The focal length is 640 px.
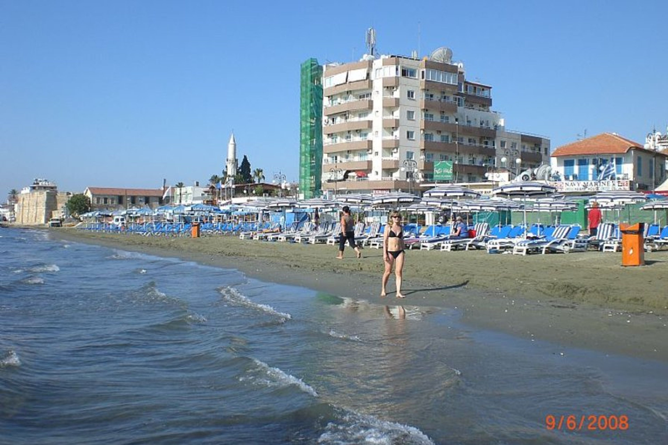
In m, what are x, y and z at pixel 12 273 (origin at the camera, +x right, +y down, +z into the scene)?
(-11.82, 1.87, 23.52)

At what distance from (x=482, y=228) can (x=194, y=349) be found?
19555 millimetres

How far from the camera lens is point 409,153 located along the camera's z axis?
67.7m

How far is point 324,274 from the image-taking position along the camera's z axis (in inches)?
739

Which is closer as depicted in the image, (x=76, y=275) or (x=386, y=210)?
(x=76, y=275)

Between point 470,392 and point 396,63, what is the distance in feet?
209

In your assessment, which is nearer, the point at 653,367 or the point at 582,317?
the point at 653,367

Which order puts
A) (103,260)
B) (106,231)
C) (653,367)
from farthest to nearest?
1. (106,231)
2. (103,260)
3. (653,367)

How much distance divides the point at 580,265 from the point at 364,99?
54.2 metres

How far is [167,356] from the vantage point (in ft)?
30.2

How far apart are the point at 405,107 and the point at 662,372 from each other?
2456 inches

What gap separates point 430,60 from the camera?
229ft

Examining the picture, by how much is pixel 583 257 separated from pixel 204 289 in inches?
451

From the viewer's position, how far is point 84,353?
31.2 feet

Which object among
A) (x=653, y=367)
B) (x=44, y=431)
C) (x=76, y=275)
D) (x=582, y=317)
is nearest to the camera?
(x=44, y=431)

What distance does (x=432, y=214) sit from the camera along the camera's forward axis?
48656mm

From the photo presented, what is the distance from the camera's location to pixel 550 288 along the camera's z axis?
513 inches

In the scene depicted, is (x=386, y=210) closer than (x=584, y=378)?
No

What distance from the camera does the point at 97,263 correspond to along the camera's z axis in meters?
28.4

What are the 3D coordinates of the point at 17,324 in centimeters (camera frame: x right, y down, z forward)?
(-600, 193, 1213)

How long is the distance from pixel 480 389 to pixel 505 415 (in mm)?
891

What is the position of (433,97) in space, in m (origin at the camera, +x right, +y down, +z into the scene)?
(10.81, -13.57, 69.75)

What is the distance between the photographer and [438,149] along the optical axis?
228 feet
